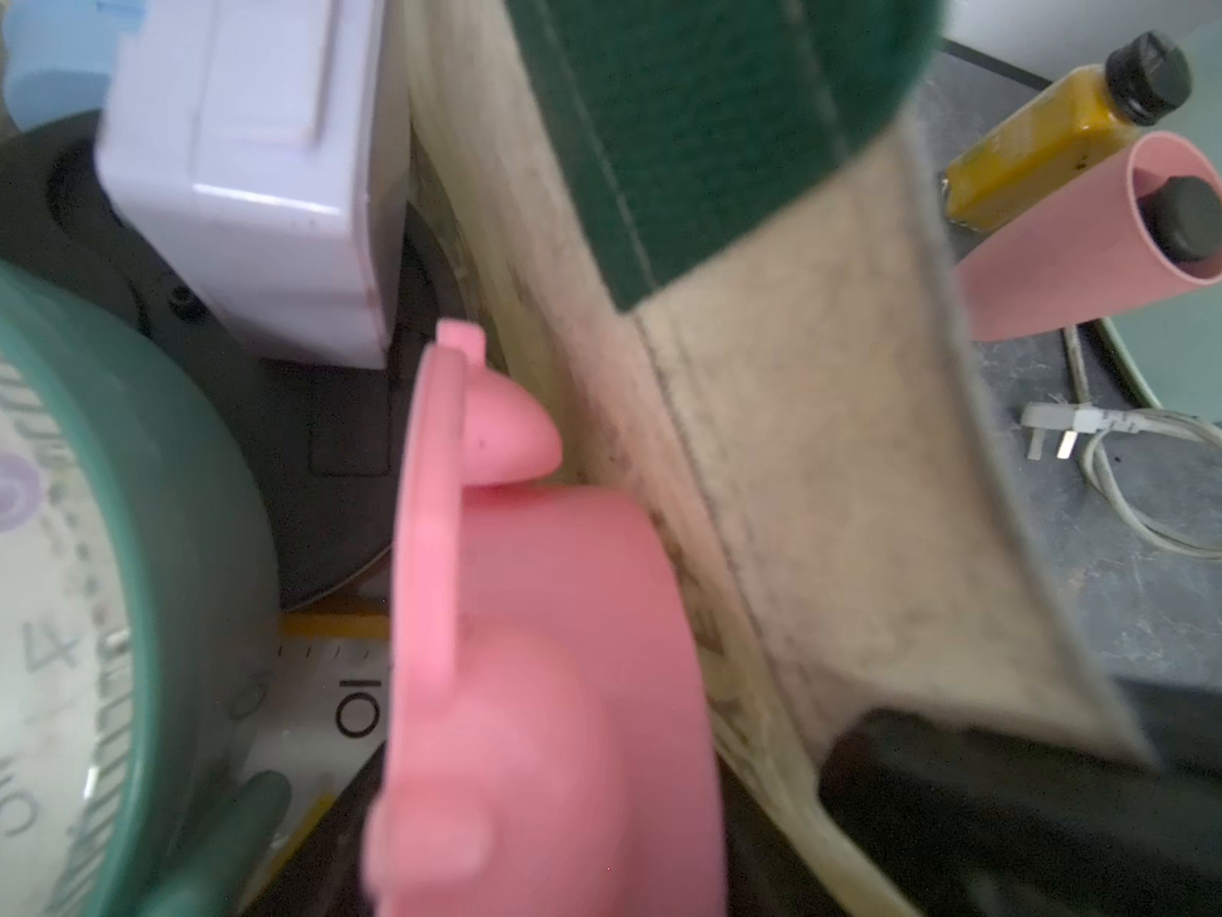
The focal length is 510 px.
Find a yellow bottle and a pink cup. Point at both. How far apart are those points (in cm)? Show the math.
Yellow bottle: pixel (1088, 116), depth ≈ 28.7 cm
Pink cup: pixel (1073, 265), depth ≈ 27.7 cm
Offset in the image plane ≈ 8.4 cm
Depth offset = 28.7 − 27.7 = 1.0 cm
Straight-line distance = √(offset in the image plane² + depth offset²) = √(8.4² + 1.0²) = 8.5 cm
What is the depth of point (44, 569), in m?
0.069
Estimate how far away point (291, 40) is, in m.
0.070
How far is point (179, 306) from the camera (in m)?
0.117
